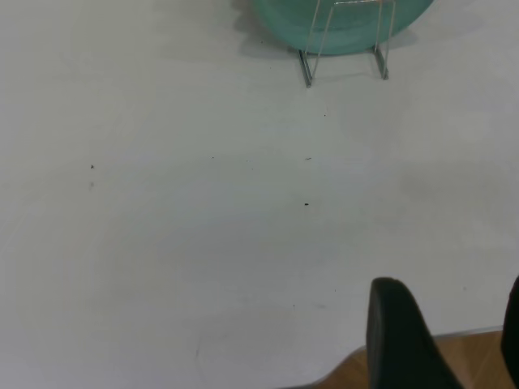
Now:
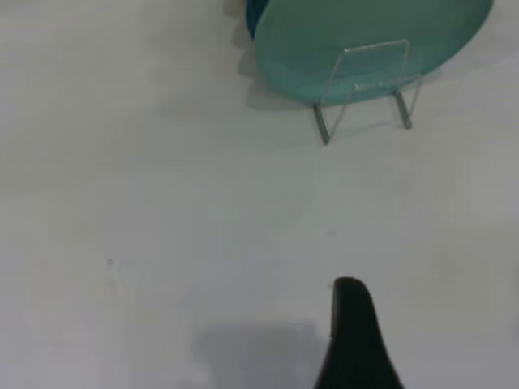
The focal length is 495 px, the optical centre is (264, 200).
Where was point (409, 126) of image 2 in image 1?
[385, 77]
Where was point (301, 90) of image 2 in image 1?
[289, 32]
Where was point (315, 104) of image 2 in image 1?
[300, 51]
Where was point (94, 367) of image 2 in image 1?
[64, 258]
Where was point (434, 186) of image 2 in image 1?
[407, 126]
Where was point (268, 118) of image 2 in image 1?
[258, 63]
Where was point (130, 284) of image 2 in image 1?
[112, 188]
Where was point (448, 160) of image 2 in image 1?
[420, 106]
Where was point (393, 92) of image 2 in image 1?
[372, 49]
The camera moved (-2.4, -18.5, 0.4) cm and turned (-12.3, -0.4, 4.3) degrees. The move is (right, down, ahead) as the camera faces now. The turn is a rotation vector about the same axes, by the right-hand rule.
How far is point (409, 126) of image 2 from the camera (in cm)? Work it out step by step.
In image 1: (385, 77)
Lens distortion: small
Corrected for the turn = (385, 77) rotated by (12.3, 0.4, -4.3) degrees = (384, -54)
Parallax in y = -54 - 126 = -180 px
Pixels from centre = -54 - 200 = -254 px
Depth = (focal length · move down - pixels from centre · move ahead) / parallax = (495 · (-18.5) - (-254) · 0.4) / (-180) = (-9157.5 - (-101.6)) / (-180) = -9055.9 / (-180) = 50.3 cm
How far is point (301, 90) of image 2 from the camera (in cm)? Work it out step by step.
In image 1: (289, 32)
Lens distortion: small
Corrected for the turn = (289, 32) rotated by (12.3, 0.4, -4.3) degrees = (277, -100)
Parallax in y = -100 - 90 = -190 px
Pixels from centre = -100 - 200 = -300 px
Depth = (focal length · move down - pixels from centre · move ahead) / parallax = (495 · (-18.5) - (-300) · 0.4) / (-190) = (-9157.5 - (-120)) / (-190) = -9037.5 / (-190) = 47.6 cm
